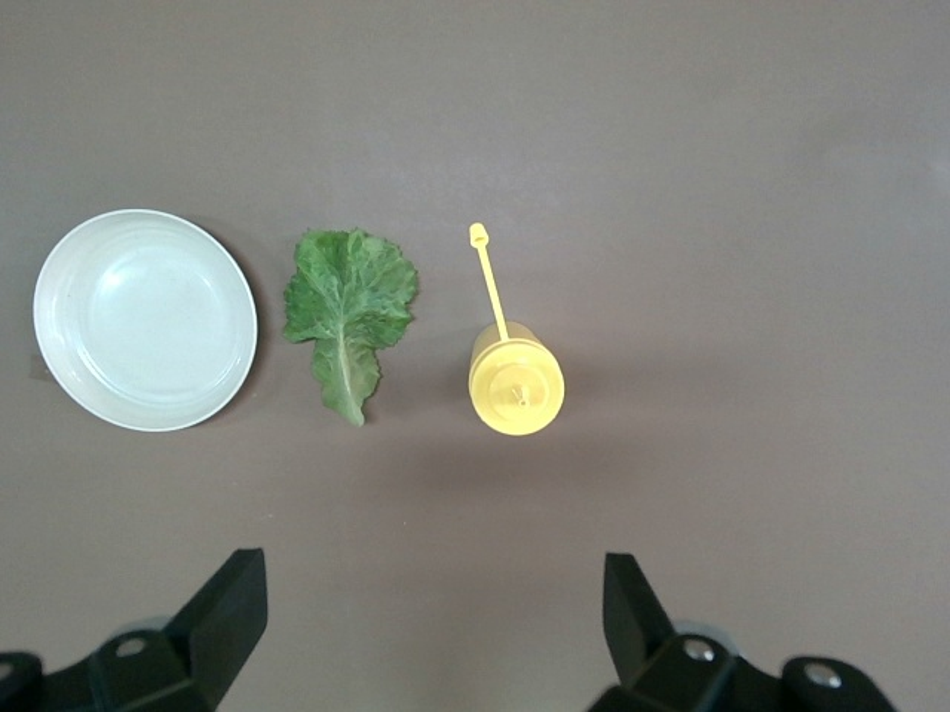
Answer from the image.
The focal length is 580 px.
Query: What left-right shift would put the TCP in line with the lettuce leaf located at [352, 315]? Use mm. Just the number. Use signs: + is left.
Result: +98
Query: Moving forward 800 mm along where it's aimed, does the hand stay short of the lettuce leaf located at [352, 315]? Write 1 for yes and 0 for no.
Result: 0
Query: In the wrist camera, up or down from the end effector centerline, how far is the lettuce leaf located at [352, 315]? Use mm. Just the number. Count down as positive.
Result: -57
